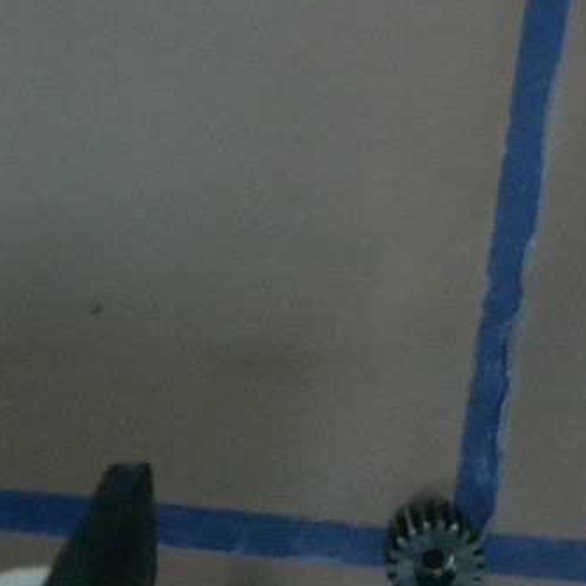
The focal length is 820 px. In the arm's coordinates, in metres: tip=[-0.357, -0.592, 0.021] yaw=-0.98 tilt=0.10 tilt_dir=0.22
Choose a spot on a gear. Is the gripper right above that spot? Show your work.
Gear: at (432, 549)
Going straight down, the gripper lands at: (384, 429)
Gap right in the image: about 0.010 m
Gap up in the image: about -0.027 m
Image right, in the arm's axes = (cos(yaw), sin(yaw)) = (cos(-0.98), sin(-0.98)) = (0.557, -0.830)
Image up, in the arm's axes = (-sin(yaw), cos(yaw)) = (0.830, 0.557)
Move = gap right * image right + gap up * image up = 0.010 * (0.557, -0.830) + (-0.027) * (0.830, 0.557) = (-0.017, -0.023) m
Goal = tip + move = (-0.357, -0.592) + (-0.017, -0.023) = (-0.374, -0.615) m
Length of the move = sqrt((-0.017)^2 + (-0.023)^2) = 0.029 m
Lined up (within 0.02 m)? 0.029 >= 0.02, so no
